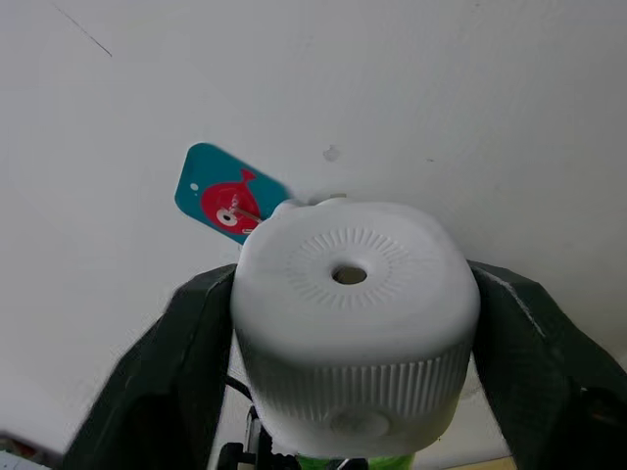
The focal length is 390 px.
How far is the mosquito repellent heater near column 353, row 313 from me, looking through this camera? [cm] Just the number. 7.9
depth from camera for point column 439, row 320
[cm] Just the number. 7.5
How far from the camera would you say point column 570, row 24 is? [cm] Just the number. 17.8
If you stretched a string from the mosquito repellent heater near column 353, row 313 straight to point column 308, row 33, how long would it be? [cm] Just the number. 18.3
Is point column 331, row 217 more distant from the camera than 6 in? no
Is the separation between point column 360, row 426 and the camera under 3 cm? no
